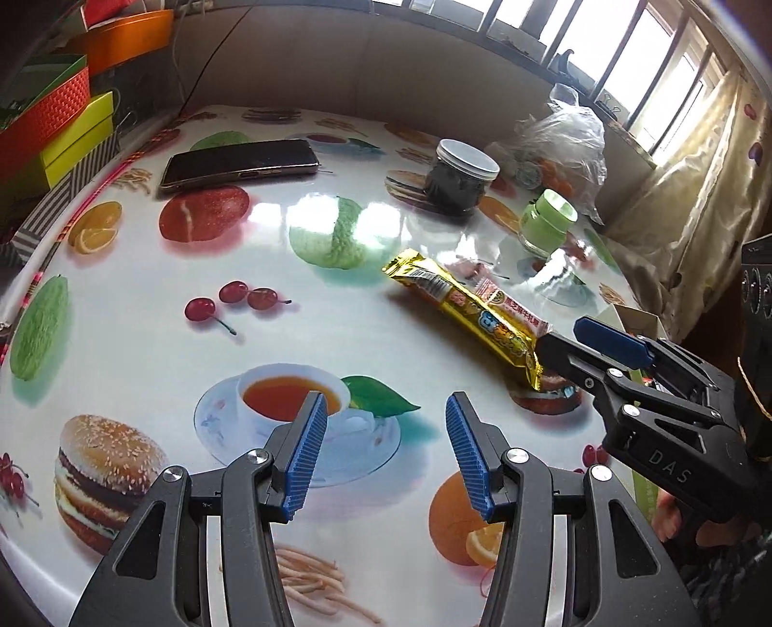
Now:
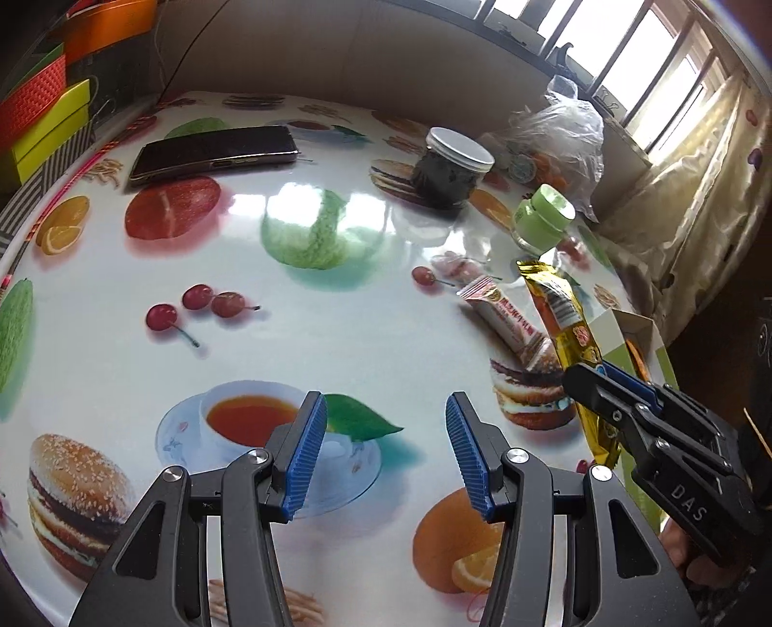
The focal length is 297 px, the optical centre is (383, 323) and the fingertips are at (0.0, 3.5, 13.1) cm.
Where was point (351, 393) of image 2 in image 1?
[374, 375]
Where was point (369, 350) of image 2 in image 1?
[390, 339]
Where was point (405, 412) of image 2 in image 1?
[422, 392]
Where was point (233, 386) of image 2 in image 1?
[268, 368]
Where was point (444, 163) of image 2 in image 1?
[453, 172]
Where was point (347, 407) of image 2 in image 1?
[370, 387]
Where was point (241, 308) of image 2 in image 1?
[275, 302]
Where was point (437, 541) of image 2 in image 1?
[452, 512]
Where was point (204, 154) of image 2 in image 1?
[230, 165]
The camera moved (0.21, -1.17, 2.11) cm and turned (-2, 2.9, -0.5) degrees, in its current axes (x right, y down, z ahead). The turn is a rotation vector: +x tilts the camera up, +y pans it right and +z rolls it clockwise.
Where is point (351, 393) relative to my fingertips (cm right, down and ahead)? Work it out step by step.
In image 1: (374, 375)
Lens distortion: small
Without the rotation = (374, 375) rotated by (2, -2.9, 0.5) degrees = (359, 364)
Parallax in y = 364 - 393 = -29 px
Pixels from centre = 364 - 323 = 41 px
Depth = (focal length * move down - pixels from centre * move ahead) / parallax = (297 * (-1.17) - 41 * 2.11) / (-29) = (-347.49 - 86.51) / (-29) = -434 / (-29) = 15.0 cm
Right of the camera = (x - centre x) * depth / focal length = (351 - 383) * 15.0 / 297 = -1.6 cm
Down from the camera = (y - centre y) * depth / focal length = (393 - 323) * 15.0 / 297 = 3.5 cm
From the fingertips = (right, down, depth) - fingertips = (-1.6, 3.5, 15.0) - (0.0, 3.5, 13.1) = (-1.6, 0.0, 1.9) cm
Between the fingers? no
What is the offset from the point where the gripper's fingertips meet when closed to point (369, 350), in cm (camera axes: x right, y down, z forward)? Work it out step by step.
In image 1: (390, 339)
Lens distortion: small
Without the rotation = (390, 339) rotated by (2, -2.9, 0.5) degrees = (375, 329)
Parallax in y = 329 - 350 = -21 px
Pixels from centre = 329 - 323 = 6 px
Depth = (focal length * move down - pixels from centre * move ahead) / parallax = (297 * (-1.17) - 6 * 2.11) / (-21) = (-347.49 - 12.66) / (-21) = -360.15 / (-21) = 17.1 cm
Right of the camera = (x - centre x) * depth / focal length = (369 - 383) * 17.1 / 297 = -0.8 cm
Down from the camera = (y - centre y) * depth / focal length = (350 - 323) * 17.1 / 297 = 1.6 cm
From the fingertips = (right, down, depth) - fingertips = (-0.8, 1.6, 17.1) - (0.0, 3.5, 13.1) = (-0.8, -1.9, 4.0) cm
Between the fingers? no
